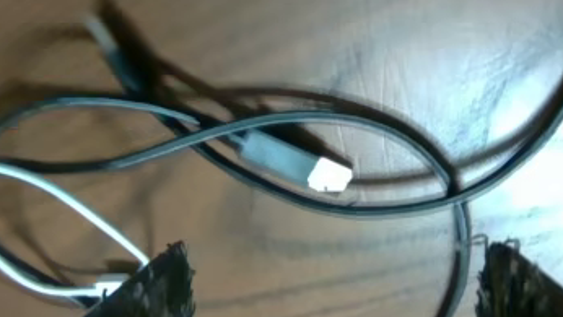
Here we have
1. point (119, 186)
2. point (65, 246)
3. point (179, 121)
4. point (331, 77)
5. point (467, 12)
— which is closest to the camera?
point (467, 12)

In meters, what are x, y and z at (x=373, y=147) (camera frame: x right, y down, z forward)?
(0.032, -0.004, 0.182)

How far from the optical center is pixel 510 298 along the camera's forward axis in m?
0.078

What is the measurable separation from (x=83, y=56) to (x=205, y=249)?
91 millimetres

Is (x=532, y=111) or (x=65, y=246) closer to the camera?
(x=532, y=111)

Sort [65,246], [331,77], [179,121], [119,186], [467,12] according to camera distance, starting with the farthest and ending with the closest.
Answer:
[65,246]
[119,186]
[179,121]
[331,77]
[467,12]

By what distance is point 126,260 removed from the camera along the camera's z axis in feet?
0.797

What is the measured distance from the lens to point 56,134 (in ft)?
0.712

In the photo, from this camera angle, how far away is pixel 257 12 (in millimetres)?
168

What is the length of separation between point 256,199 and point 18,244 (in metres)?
0.124

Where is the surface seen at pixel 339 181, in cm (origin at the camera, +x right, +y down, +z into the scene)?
(2.1, 0.8, 18.9)

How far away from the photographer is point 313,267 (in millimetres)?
216

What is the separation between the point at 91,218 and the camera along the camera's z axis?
23.5 centimetres

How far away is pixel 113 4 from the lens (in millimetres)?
181

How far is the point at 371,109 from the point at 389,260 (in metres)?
0.064

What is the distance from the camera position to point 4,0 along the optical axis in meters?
0.192

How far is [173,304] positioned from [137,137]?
0.120 meters

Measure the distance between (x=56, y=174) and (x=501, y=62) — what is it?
180 mm

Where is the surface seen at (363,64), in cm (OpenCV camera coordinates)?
(2.7, -3.0, 16.7)

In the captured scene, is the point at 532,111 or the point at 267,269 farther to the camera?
the point at 267,269

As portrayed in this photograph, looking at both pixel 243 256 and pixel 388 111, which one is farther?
pixel 243 256

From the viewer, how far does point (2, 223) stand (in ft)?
0.828

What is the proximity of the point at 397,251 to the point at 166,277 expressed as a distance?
0.125 meters
